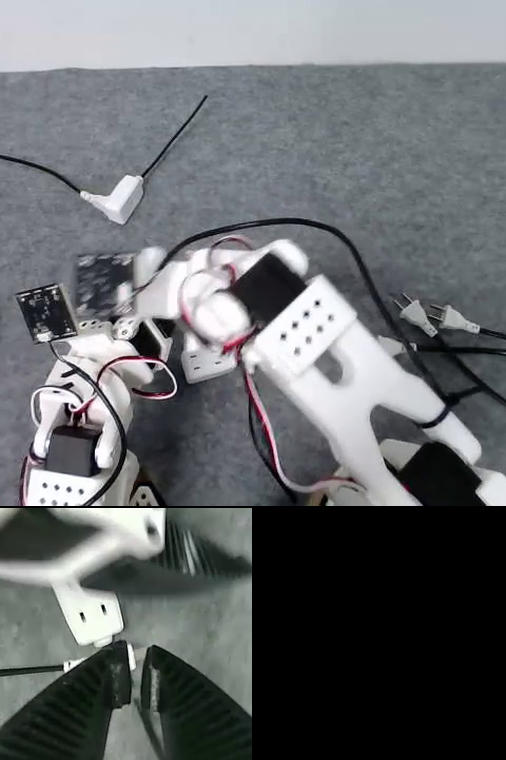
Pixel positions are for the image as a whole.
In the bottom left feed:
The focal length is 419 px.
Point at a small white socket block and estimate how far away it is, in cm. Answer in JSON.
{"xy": [88, 614], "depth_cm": 23.9}
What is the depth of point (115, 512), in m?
0.12
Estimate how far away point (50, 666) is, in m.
0.25
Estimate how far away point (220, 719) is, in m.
0.10
